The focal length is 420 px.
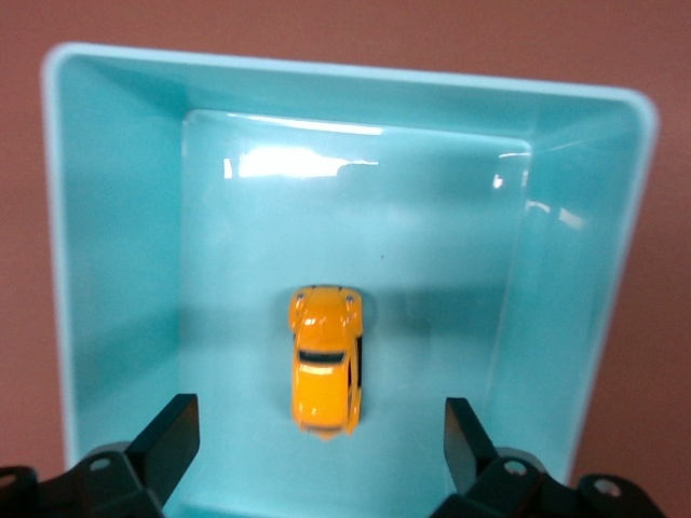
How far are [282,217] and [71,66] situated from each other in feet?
0.43

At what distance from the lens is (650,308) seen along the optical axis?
0.865 feet

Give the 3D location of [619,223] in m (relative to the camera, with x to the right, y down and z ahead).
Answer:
(0.117, -0.017, 0.180)

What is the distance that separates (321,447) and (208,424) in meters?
0.09

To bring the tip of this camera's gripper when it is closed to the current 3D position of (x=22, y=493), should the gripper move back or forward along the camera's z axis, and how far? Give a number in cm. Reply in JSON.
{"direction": "back", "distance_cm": 6.8}

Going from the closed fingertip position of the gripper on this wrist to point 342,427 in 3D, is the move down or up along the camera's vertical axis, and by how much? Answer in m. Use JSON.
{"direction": "down", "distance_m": 0.043}

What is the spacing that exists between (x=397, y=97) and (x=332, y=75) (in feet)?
0.13

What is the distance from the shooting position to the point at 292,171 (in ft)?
0.86

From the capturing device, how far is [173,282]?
27.6cm

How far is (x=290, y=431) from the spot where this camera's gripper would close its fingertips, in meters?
0.15

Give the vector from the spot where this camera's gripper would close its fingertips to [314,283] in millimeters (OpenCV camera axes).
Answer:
(-12, -49, 114)

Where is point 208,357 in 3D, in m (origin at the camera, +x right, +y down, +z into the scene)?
(-0.099, 0.067, 0.296)

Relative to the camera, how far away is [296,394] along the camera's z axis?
0.26 m

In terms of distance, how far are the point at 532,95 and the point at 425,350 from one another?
175 millimetres

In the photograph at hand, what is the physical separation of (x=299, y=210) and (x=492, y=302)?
0.454 ft

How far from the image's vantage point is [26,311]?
299mm

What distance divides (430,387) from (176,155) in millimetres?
226

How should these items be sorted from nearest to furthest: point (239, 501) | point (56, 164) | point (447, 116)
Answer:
point (56, 164) → point (447, 116) → point (239, 501)

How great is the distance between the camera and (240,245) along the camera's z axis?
27.6cm

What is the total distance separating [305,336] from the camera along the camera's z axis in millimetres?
255

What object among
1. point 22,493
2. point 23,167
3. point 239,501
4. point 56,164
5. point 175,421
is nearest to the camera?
point 22,493

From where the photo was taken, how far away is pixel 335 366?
25.3 centimetres

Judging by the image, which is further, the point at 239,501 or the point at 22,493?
the point at 239,501

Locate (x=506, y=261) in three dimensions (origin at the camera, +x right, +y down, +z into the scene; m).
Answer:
(0.100, -0.001, 0.265)

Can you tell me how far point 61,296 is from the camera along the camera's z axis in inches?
7.49

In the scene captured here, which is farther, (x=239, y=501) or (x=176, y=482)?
(x=239, y=501)
